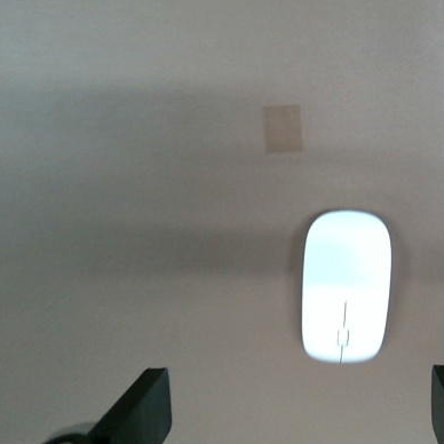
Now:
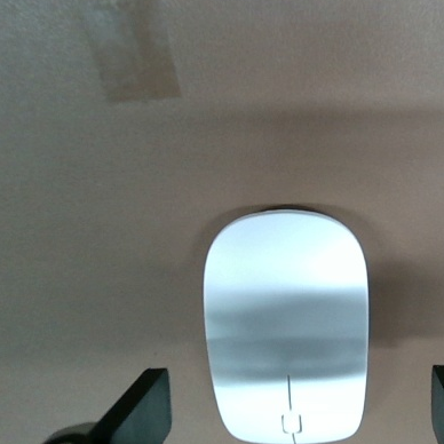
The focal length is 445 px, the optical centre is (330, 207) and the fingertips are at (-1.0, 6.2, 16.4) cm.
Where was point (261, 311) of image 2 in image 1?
[334, 263]
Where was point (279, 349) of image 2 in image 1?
[342, 285]
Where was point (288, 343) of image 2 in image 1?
[347, 283]
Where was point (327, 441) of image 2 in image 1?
[359, 360]
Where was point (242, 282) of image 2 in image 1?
[325, 246]
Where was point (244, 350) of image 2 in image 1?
[323, 283]
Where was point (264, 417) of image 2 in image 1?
[327, 331]
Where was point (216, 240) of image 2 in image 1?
[313, 224]
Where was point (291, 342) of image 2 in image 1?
[348, 282]
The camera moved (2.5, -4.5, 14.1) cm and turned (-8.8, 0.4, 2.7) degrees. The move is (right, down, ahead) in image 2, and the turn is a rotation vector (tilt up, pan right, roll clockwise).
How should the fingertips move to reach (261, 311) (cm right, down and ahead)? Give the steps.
In image 1: (334, 263)
Lens distortion: small
Corrected for the turn = (334, 263) rotated by (8.8, -0.4, -2.7) degrees = (332, 194)
Disparity in y = 194 − 311 = -117 px
Pixels from centre = 194 − 207 = -13 px
Depth = (focal length × move down − pixels from centre × move ahead) / disparity = (445 × (-4.5) − (-13) × 14.1) / (-117) = (-2002.5 − (-183.3)) / (-117) = -1819.2 / (-117) = 15.5 cm
Right of the camera = (x − centre x) × depth / focal length = (261 − 330) × 15.5 / 445 = -2.4 cm
Down from the camera = (y − centre y) × depth / focal length = (311 − 207) × 15.5 / 445 = 3.6 cm
Offset = (right, down, depth) − fingertips = (-2.4, 3.6, 15.5) − (-1.0, 6.2, 16.4) = (-1.4, -2.6, -0.9) cm
Between the fingers? no
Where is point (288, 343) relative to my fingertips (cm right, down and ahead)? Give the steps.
In image 1: (347, 283)
Lens distortion: small
Corrected for the turn = (347, 283) rotated by (8.8, -0.4, -2.7) degrees = (346, 213)
Disparity in y = 213 − 343 = -130 px
Pixels from centre = 213 − 207 = 6 px
Depth = (focal length × move down − pixels from centre × move ahead) / disparity = (445 × (-4.5) − 6 × 14.1) / (-130) = (-2002.5 − 84.6) / (-130) = -2087.1 / (-130) = 16.1 cm
Right of the camera = (x − centre x) × depth / focal length = (288 − 330) × 16.1 / 445 = -1.5 cm
Down from the camera = (y − centre y) × depth / focal length = (343 − 207) × 16.1 / 445 = 4.9 cm
Offset = (right, down, depth) − fingertips = (-1.5, 4.9, 16.1) − (-1.0, 6.2, 16.4) = (-0.5, -1.3, -0.3) cm
Between the fingers? maybe
